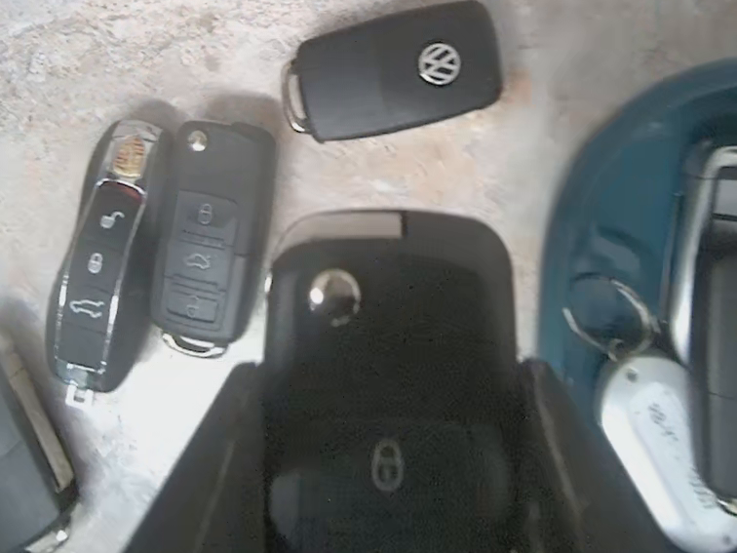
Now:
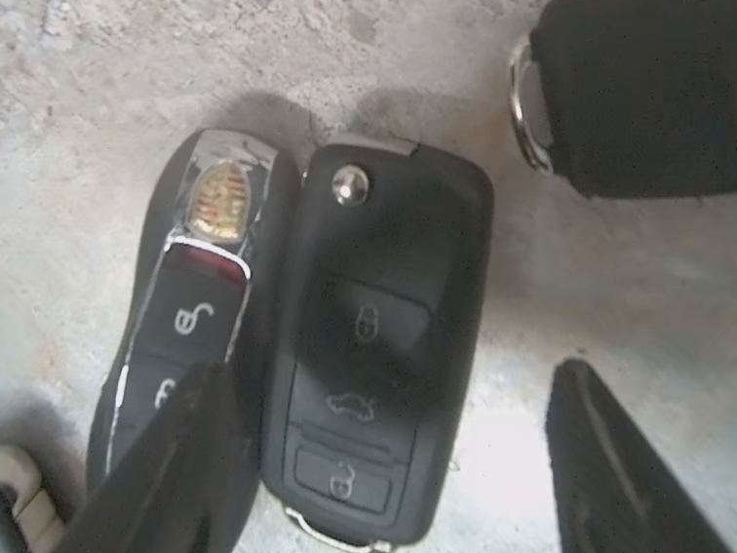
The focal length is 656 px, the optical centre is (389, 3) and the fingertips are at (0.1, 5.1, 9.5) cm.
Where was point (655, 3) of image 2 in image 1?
[345, 43]
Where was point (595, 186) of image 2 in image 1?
[324, 137]
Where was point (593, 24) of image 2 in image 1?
[318, 55]
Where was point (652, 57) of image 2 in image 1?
[342, 68]
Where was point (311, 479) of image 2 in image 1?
[176, 307]
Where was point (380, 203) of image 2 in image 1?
[214, 150]
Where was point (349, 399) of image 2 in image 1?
[196, 257]
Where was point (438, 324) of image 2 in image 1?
[244, 212]
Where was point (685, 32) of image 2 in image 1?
[356, 55]
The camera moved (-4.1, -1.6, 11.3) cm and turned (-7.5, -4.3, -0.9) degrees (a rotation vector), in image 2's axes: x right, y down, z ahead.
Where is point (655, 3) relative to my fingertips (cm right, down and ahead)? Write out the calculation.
Same point in image 1: (345, 43)
Lens distortion: small
Corrected for the turn = (345, 43) rotated by (7.5, 4.3, 0.9) degrees = (394, -43)
Parallax in x = 394 - 655 = -261 px
Pixels from centre = 394 - 389 = 5 px
Depth = (focal length * move right - pixels from centre * move ahead) / parallax = (656 * (-4.1) - 5 * 11.3) / (-261) = (-2689.6 - 56.5) / (-261) = -2746.1 / (-261) = 10.5 cm
Right of the camera = (x - centre x) * depth / focal length = (655 - 389) * 10.5 / 656 = 4.3 cm
Down from the camera = (y - centre y) * depth / focal length = (3 - 3) * 10.5 / 656 = 0.0 cm
Offset = (right, down, depth) - fingertips = (4.3, 0.0, 10.5) - (0.1, 5.1, 9.5) = (4.2, -5.1, 1.0) cm
Between the fingers? no
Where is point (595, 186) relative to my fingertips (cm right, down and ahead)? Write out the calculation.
Same point in image 1: (324, 137)
Lens distortion: small
Corrected for the turn = (324, 137) rotated by (7.5, 4.3, 0.9) degrees = (373, 48)
Parallax in x = 373 - 595 = -222 px
Pixels from centre = 373 - 389 = -16 px
Depth = (focal length * move right - pixels from centre * move ahead) / parallax = (656 * (-4.1) - (-16) * 11.3) / (-222) = (-2689.6 - (-180.8)) / (-222) = -2508.8 / (-222) = 11.3 cm
Right of the camera ≈ 3.5 cm
Down from the camera ≈ 2.9 cm
Offset = (right, down, depth) - fingertips = (3.5, 2.9, 11.3) - (0.1, 5.1, 9.5) = (3.4, -2.2, 1.8) cm
Between the fingers? no
